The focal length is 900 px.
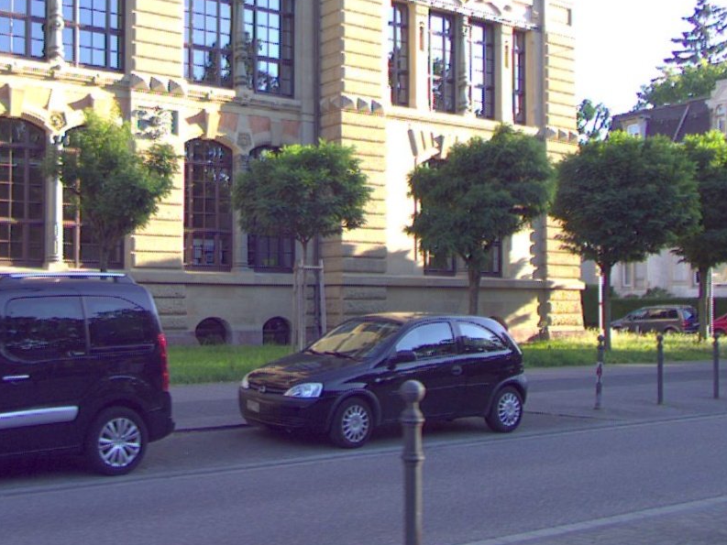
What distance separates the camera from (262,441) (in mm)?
9768

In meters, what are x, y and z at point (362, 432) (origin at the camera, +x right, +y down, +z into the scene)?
(-0.04, 1.77, 10.64)

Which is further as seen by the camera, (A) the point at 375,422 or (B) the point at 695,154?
(B) the point at 695,154

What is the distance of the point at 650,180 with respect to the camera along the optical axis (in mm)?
25248

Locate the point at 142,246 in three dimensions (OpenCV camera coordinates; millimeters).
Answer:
(-5705, -651, 22839)

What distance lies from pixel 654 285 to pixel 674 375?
1604 inches

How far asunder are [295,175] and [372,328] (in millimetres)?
6926

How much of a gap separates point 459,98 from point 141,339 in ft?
75.1

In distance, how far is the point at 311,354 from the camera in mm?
10466

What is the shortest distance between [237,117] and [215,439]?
54.8ft

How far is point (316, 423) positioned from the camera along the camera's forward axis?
35.8 feet

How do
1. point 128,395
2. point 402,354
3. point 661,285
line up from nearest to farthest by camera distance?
point 128,395, point 402,354, point 661,285

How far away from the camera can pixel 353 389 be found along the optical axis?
1047 centimetres

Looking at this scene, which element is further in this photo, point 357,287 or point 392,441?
point 357,287

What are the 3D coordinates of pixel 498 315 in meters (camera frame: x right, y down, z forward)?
(4.15, 1.35, 30.75)

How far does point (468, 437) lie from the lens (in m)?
10.6

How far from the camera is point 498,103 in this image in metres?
31.2

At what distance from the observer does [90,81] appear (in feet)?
72.3

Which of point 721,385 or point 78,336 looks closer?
point 78,336

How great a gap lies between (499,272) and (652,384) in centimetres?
1525

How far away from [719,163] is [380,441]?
21.7 meters

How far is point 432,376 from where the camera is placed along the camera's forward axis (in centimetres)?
1094

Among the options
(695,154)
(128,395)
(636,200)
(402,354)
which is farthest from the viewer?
(695,154)
